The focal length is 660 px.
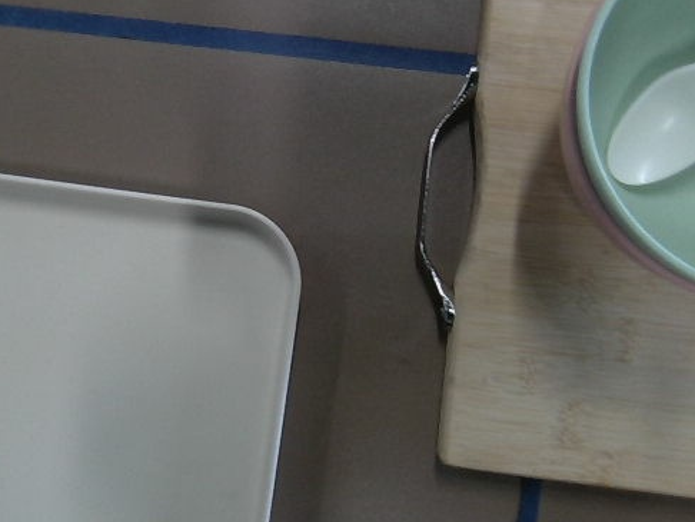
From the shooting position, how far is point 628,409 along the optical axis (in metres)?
0.285

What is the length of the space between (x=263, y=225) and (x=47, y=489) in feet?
0.512

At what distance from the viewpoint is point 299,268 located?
0.297 meters

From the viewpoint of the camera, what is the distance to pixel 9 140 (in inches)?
11.86

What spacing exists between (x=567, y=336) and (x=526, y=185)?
6.6 cm

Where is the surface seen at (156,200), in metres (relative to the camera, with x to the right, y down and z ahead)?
(-0.086, -0.027, 0.295)

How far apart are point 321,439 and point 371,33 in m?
0.184

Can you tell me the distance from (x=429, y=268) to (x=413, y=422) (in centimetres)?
6.9

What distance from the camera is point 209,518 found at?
0.292 m

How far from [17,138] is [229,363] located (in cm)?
14.5

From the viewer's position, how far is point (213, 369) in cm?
29.5

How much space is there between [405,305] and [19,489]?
19.5cm

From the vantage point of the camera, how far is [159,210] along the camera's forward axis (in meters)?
0.297

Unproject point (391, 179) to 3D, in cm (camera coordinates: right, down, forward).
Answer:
(1.9, -3.6, 29.8)

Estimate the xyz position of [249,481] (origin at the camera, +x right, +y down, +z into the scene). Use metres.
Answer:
(-0.044, 0.099, 0.293)

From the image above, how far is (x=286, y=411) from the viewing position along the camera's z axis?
29.5 cm

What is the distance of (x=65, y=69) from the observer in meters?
0.301

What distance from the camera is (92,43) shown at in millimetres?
302
